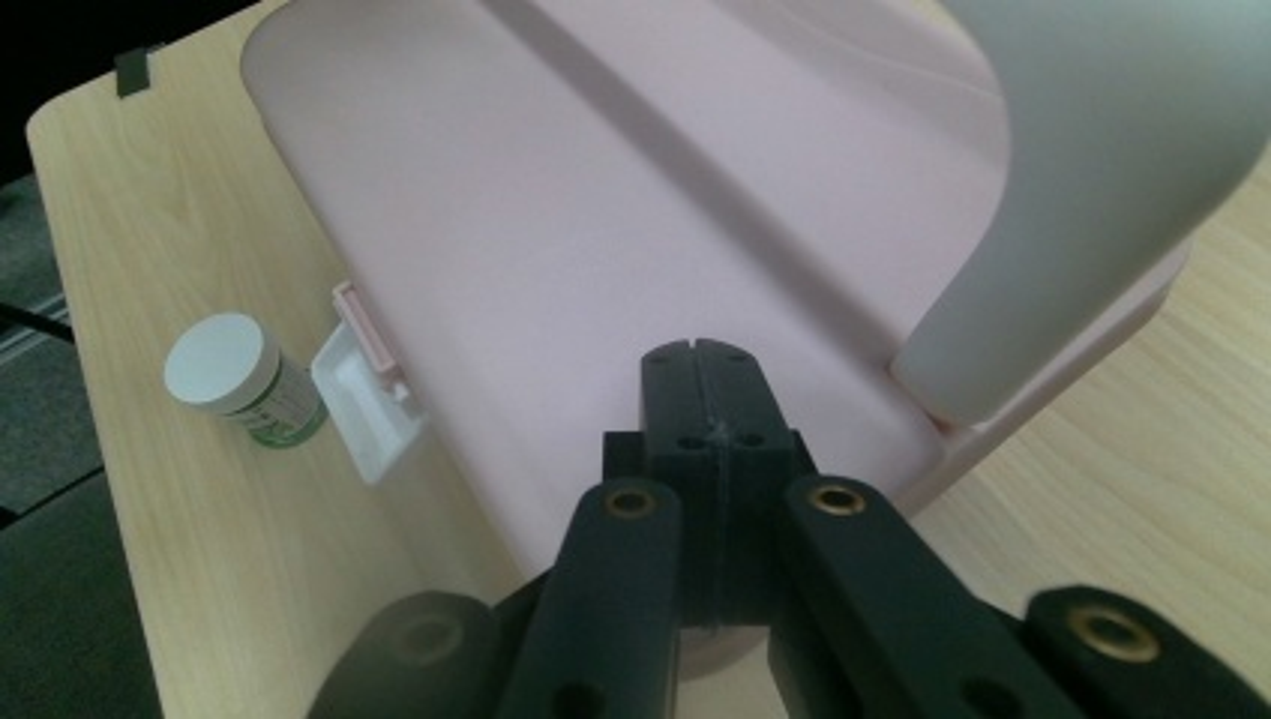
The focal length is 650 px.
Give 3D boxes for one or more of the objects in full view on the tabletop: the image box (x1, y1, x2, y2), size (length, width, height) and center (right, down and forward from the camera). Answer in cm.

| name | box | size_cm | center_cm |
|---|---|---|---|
| white-capped bottle | [165, 315, 327, 446] | [3.9, 3.9, 5.4] | [-16.1, 1.2, 27.9] |

